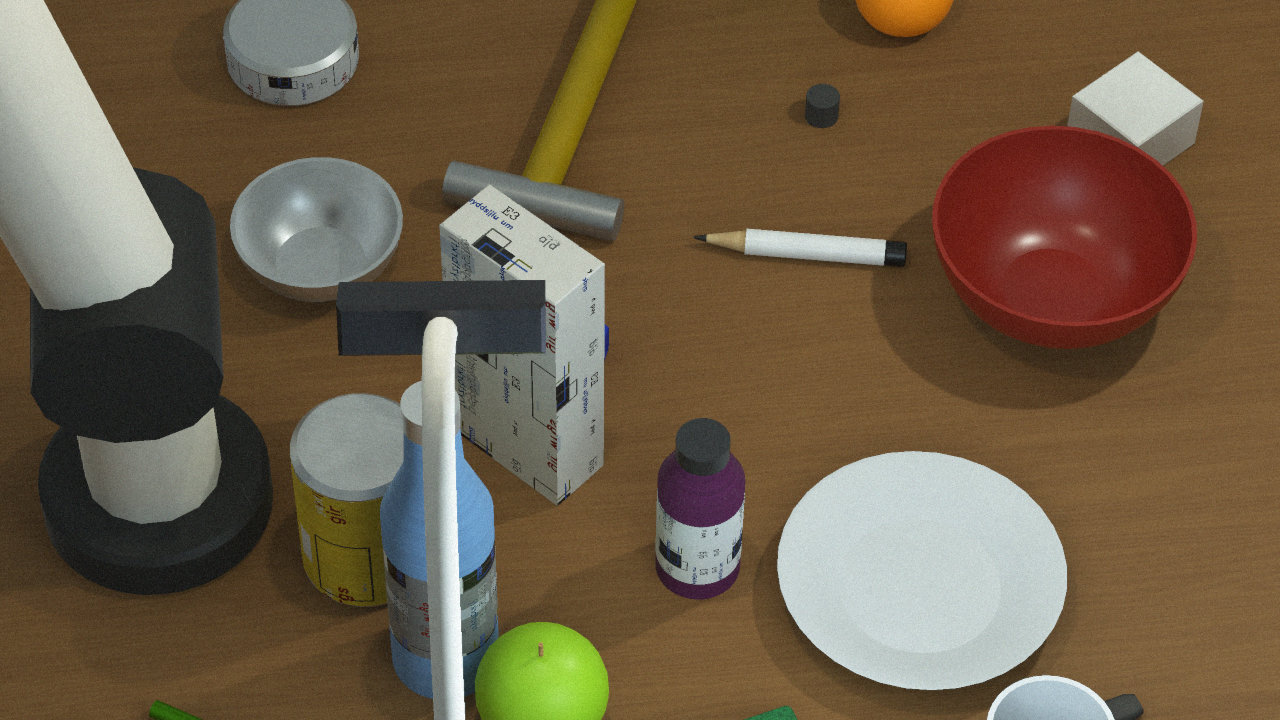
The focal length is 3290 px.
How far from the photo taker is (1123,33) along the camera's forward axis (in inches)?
84.74

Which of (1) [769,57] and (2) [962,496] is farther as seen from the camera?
(1) [769,57]

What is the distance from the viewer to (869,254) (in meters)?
2.016

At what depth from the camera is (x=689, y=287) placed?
79.29 inches

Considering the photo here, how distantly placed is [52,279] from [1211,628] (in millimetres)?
677

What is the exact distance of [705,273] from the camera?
2.021m

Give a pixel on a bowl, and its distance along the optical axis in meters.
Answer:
[316,227], 2.035 meters

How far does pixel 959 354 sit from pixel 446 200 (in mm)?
332

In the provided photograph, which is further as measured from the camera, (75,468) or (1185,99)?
(1185,99)

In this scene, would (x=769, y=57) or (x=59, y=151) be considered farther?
(x=769, y=57)

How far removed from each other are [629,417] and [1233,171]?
43.0 cm

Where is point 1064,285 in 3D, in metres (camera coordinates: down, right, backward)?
(-0.046, 0.260, -2.013)

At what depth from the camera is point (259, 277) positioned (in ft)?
6.460

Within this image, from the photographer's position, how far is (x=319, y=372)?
6.462ft

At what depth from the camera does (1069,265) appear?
2.023 m

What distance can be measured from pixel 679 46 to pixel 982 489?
40.6 cm

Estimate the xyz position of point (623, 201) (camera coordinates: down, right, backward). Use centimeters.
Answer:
(-9.8, -1.0, -203.2)

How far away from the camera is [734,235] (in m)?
2.023
